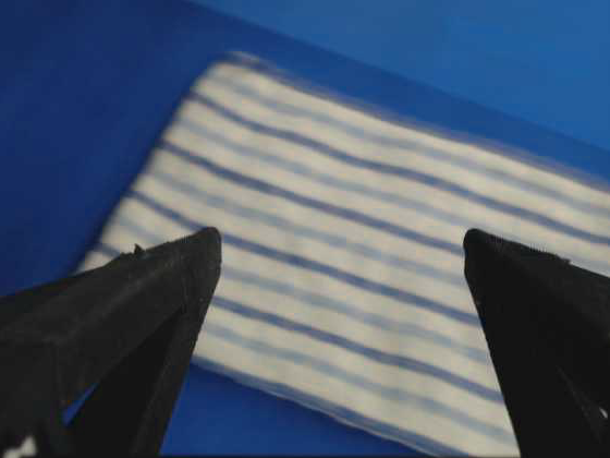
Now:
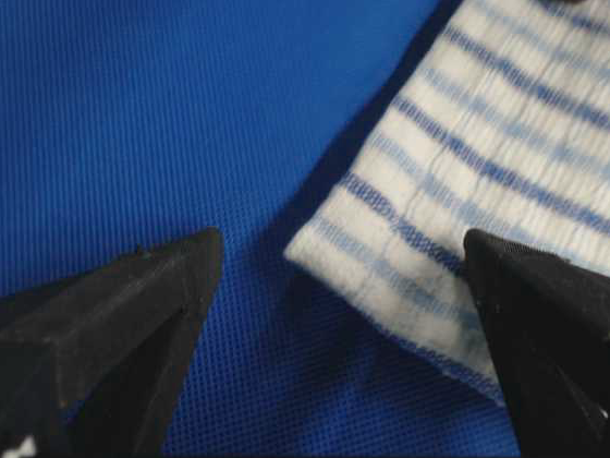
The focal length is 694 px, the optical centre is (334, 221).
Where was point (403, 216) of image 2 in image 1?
hidden
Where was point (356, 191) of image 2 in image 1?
[106, 253]
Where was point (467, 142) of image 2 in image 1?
[183, 213]
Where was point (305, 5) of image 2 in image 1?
[74, 140]
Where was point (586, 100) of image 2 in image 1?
[258, 176]
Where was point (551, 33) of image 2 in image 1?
[235, 136]
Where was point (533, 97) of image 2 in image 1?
[225, 178]
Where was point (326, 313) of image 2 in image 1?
hidden
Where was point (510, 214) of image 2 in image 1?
hidden
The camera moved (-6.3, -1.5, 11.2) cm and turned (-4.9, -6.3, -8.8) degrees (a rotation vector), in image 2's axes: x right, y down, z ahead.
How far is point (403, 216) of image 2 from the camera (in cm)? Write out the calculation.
In image 1: hidden, so can't triangulate
Estimated depth: about 16.7 cm
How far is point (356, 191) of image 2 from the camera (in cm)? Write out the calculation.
In image 1: (106, 253)
Lens distortion: small
Corrected for the turn = (106, 253) rotated by (4.9, 6.3, 8.8) degrees = (190, 165)
Parallax in x = 190 - 356 = -166 px
Pixels from centre = 190 - 334 = -144 px
Depth = (focal length * move right - pixels from centre * move ahead) / parallax = (694 * (-6.3) - (-144) * 11.2) / (-166) = (-4372.2 - (-1612.8)) / (-166) = -2759.4 / (-166) = 16.6 cm
